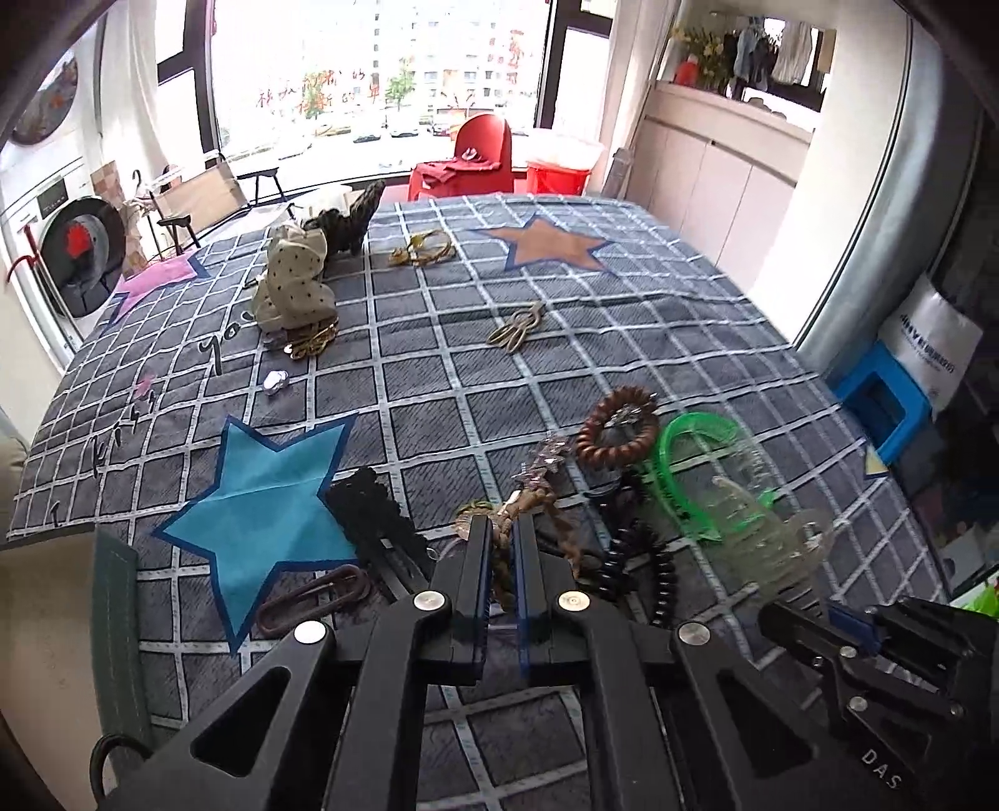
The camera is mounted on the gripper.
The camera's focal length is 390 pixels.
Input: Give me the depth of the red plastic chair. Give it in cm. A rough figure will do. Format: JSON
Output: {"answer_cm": 131}
